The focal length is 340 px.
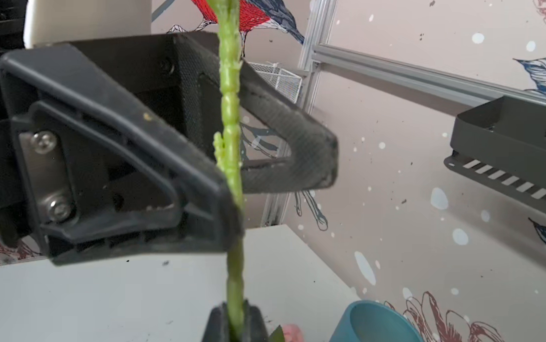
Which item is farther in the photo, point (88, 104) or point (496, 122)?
point (496, 122)

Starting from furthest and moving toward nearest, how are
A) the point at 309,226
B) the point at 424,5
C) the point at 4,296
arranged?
1. the point at 309,226
2. the point at 424,5
3. the point at 4,296

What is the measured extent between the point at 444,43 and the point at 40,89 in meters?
0.64

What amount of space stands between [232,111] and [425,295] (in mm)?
644

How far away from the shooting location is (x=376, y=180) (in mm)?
706

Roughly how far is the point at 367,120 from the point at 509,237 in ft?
0.96

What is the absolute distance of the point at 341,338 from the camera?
326 millimetres

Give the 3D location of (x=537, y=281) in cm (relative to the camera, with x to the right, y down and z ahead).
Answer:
(35.5, 13.5, 52.1)

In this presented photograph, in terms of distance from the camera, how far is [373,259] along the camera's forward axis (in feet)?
2.36

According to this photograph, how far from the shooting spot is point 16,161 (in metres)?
0.11

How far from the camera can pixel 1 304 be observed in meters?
0.47

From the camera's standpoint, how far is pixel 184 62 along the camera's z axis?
0.427ft

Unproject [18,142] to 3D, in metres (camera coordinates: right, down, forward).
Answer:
(-0.075, -0.008, 0.091)

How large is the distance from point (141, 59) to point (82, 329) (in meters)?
0.49

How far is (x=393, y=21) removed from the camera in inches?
25.58

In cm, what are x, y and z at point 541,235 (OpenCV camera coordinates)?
(36.0, 7.6, 51.4)

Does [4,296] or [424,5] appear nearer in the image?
[4,296]

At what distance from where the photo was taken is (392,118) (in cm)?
67.1

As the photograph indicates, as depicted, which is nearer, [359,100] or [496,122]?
[496,122]

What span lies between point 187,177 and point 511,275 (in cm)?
60.5

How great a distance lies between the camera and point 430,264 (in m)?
0.63

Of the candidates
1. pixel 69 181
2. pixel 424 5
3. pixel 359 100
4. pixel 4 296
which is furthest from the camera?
pixel 359 100

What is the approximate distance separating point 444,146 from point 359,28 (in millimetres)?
283
